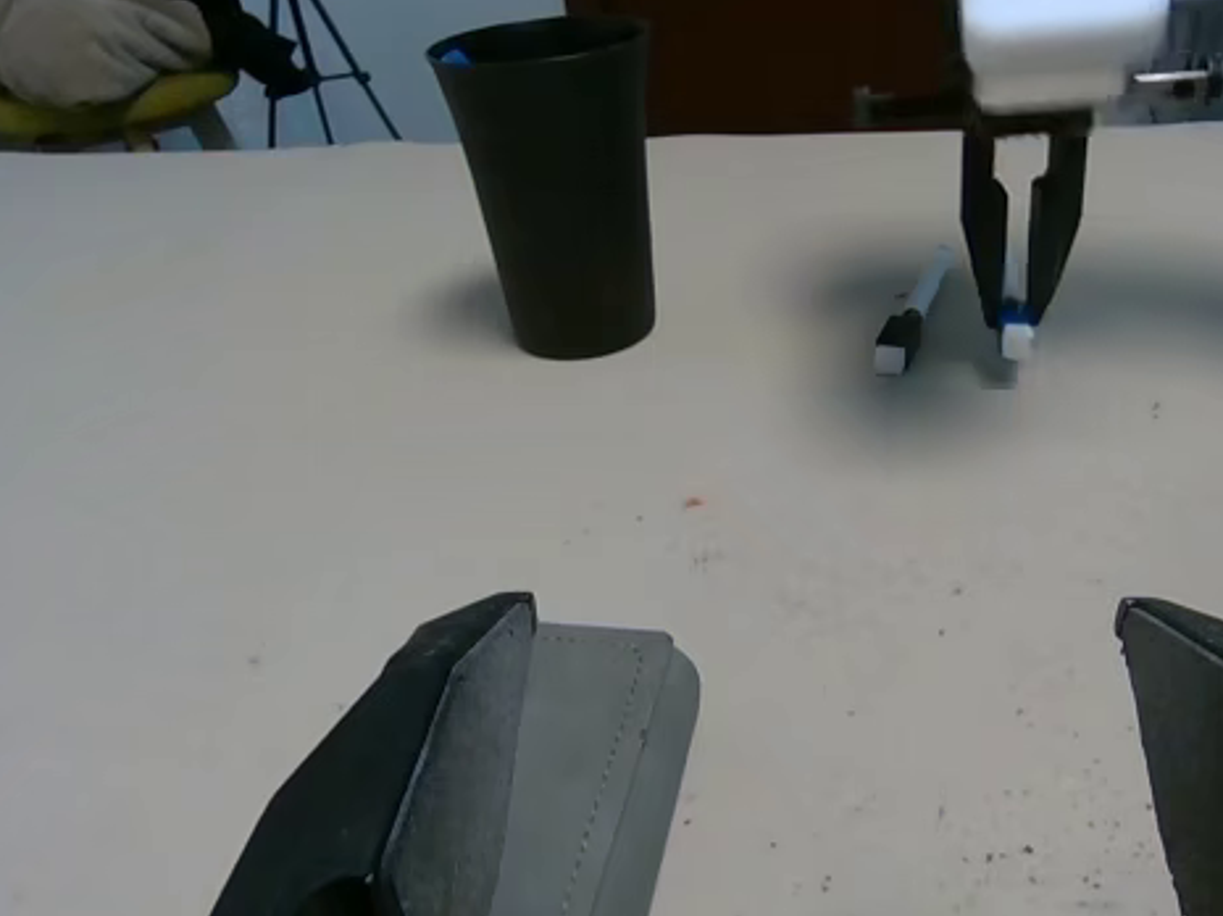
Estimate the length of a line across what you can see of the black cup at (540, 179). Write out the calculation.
True span ≈ 13.0 cm
Endpoints: (535, 23), (546, 357)
Apparent span = √((546 − 535)² + (357 − 23)²) = 334 px
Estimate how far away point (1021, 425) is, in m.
0.345
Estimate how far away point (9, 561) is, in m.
0.327
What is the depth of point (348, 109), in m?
2.134
